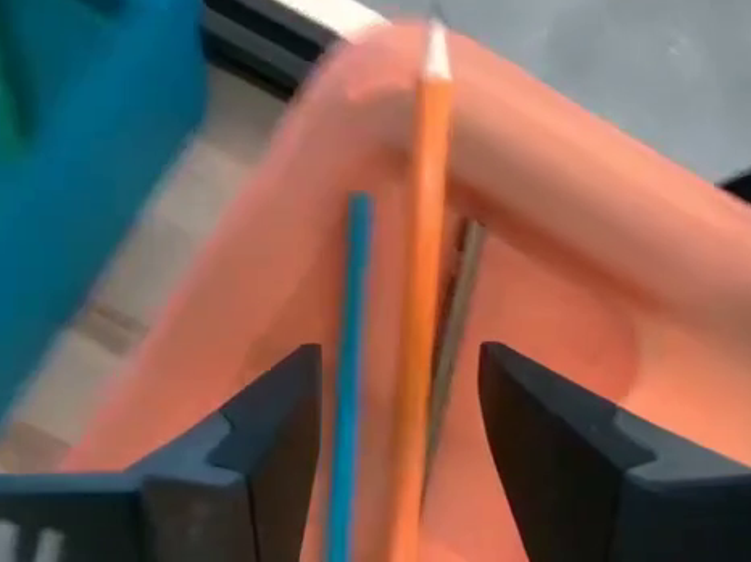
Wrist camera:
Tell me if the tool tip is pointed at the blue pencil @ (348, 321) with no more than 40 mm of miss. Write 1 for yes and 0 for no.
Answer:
1
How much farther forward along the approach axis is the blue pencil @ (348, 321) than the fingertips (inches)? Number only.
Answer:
1.9
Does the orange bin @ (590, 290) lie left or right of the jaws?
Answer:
right
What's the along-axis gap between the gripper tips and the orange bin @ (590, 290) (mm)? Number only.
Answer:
59
